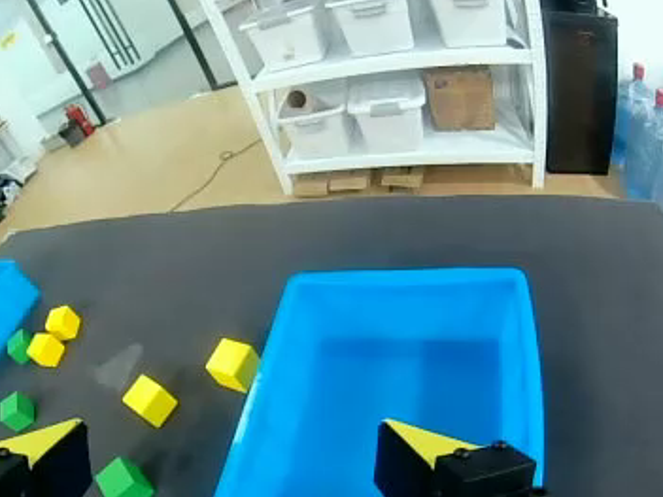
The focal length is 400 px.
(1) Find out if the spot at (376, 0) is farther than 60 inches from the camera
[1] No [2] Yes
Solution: 1
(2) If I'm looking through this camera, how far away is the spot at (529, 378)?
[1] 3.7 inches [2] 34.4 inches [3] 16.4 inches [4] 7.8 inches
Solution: 4
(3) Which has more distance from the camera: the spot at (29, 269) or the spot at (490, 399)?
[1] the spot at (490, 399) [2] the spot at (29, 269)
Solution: 2
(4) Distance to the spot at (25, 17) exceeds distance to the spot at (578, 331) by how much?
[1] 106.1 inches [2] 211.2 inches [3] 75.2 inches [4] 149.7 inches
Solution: 1
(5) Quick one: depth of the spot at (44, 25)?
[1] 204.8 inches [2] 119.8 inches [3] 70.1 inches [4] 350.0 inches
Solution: 2
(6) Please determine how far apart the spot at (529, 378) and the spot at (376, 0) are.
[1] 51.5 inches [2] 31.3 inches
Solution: 1
